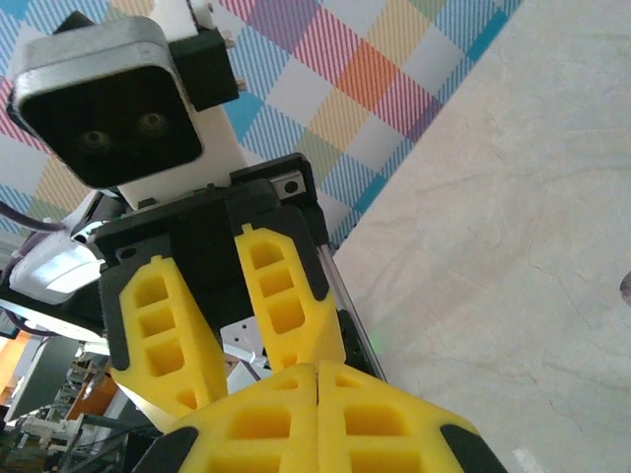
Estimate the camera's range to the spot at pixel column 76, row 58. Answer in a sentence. The depth of the spot at pixel column 76, row 58 is 10.2 centimeters.
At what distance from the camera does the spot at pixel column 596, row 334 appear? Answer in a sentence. The estimated depth of the spot at pixel column 596, row 334 from the camera is 32.5 centimeters.
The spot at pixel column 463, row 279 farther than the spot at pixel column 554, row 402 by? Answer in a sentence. The distance from the camera to the spot at pixel column 463, row 279 exceeds that to the spot at pixel column 554, row 402 by 13.6 centimeters.
